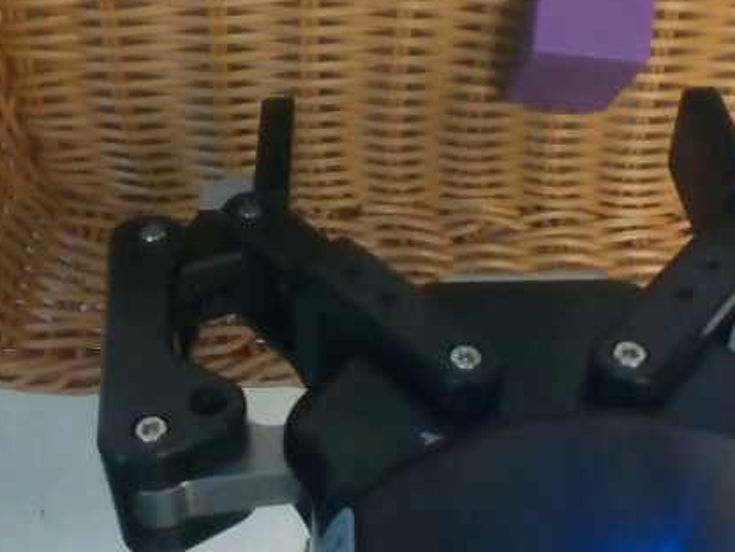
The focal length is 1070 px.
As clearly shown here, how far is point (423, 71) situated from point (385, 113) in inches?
0.69

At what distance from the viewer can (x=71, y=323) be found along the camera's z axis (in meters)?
0.32

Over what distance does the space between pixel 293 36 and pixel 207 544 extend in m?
0.24

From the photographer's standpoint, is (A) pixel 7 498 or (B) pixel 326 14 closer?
(B) pixel 326 14

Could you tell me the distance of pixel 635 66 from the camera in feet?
0.94

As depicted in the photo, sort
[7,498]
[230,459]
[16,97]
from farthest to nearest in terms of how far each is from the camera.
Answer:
[7,498]
[16,97]
[230,459]

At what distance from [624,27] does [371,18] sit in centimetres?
6.9

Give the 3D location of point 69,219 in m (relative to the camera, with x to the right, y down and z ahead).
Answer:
(-0.093, -0.018, 0.332)

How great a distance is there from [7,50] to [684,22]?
19.1 centimetres

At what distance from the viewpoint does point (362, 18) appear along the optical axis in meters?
0.30

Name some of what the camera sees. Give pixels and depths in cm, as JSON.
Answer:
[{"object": "purple triangular block", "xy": [586, 0], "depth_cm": 28.5}]

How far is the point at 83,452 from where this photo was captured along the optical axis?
41.9 cm

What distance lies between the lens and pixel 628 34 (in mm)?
285

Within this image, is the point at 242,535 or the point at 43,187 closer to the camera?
the point at 43,187

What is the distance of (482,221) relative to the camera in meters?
0.34

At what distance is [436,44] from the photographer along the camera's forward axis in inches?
12.13

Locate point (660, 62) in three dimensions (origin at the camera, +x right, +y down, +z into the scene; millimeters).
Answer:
(85, -62, 317)

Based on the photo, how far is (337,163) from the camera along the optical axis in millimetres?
330
